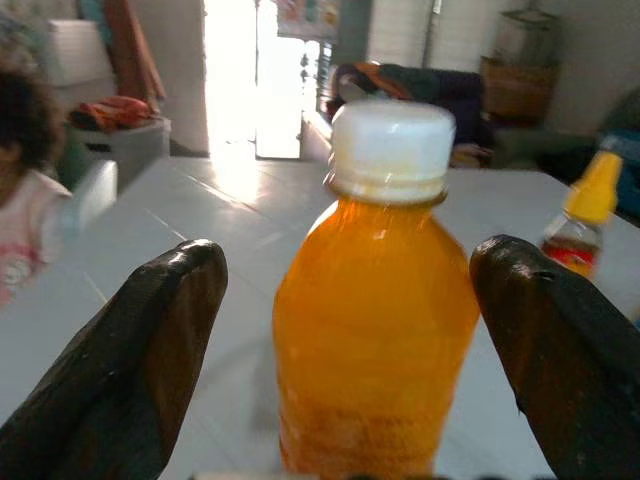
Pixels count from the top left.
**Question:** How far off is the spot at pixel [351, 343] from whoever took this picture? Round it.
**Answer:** The camera is 4 inches from the spot at pixel [351, 343].

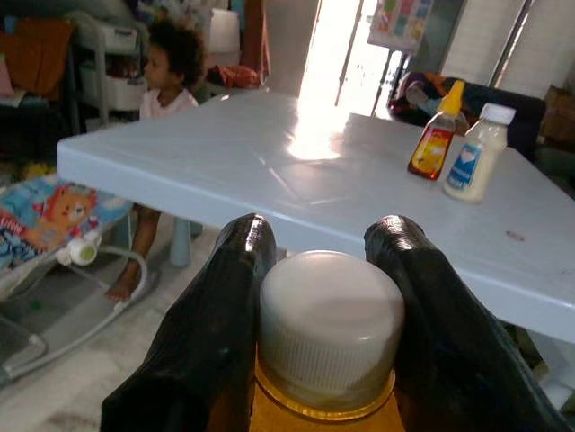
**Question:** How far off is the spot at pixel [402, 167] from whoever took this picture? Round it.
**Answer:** The camera is 24 inches from the spot at pixel [402, 167].

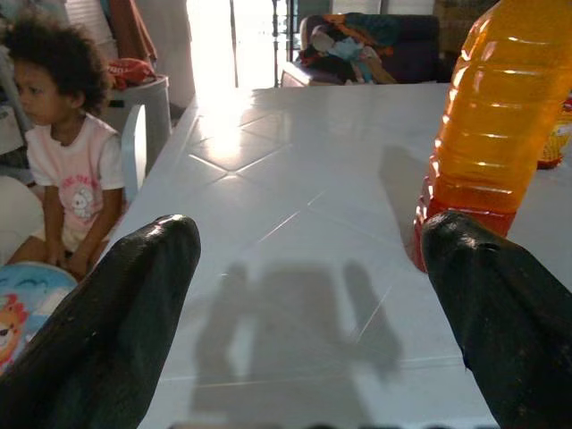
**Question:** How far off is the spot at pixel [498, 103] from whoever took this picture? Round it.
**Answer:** The camera is 7 inches from the spot at pixel [498, 103].

